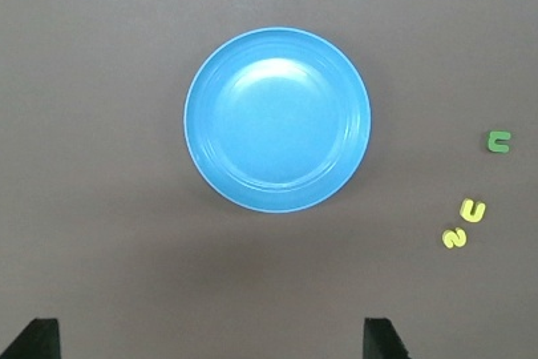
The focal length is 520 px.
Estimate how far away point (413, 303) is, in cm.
59.5
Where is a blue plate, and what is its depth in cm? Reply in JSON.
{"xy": [278, 115], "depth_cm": 56.3}
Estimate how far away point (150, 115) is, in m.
0.571
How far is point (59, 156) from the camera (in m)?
0.577
